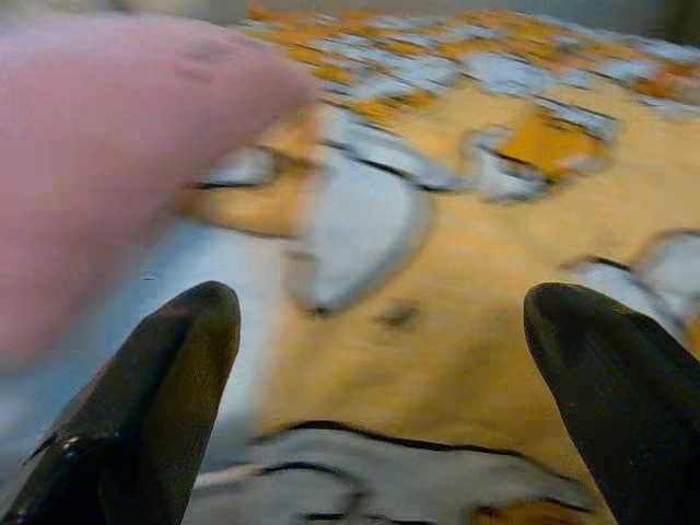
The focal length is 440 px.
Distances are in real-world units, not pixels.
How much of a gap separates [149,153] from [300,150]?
108 millimetres

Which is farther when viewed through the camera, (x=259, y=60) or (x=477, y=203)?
(x=259, y=60)

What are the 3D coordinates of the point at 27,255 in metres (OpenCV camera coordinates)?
(-0.163, -0.002, 0.227)

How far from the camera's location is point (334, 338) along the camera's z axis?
277mm

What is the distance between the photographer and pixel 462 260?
10.71 inches

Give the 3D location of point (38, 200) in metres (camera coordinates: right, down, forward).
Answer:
(-0.166, -0.032, 0.239)

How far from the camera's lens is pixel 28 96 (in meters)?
0.270

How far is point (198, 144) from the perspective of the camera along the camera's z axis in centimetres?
33.8

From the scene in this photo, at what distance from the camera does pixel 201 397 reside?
0.080 metres

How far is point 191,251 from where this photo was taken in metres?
0.346

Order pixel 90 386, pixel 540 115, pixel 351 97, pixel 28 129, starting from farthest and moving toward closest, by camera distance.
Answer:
1. pixel 351 97
2. pixel 540 115
3. pixel 28 129
4. pixel 90 386

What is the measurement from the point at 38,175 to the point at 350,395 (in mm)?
218

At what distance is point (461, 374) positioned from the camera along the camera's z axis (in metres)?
0.274

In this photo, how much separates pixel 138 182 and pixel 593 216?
33.9 centimetres

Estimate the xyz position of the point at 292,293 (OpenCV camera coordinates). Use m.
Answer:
(-0.036, 0.022, 0.289)

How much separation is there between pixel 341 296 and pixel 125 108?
0.191 metres

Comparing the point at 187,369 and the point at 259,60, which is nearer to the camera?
the point at 187,369

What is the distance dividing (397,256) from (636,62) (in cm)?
66.2

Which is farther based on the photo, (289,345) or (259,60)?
(259,60)

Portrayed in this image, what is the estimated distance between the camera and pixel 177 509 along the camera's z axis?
2.81 inches

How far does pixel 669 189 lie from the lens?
385 mm

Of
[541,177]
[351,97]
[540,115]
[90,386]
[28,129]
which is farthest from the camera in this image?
[351,97]

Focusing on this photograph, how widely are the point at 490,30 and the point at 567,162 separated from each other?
2.481 feet
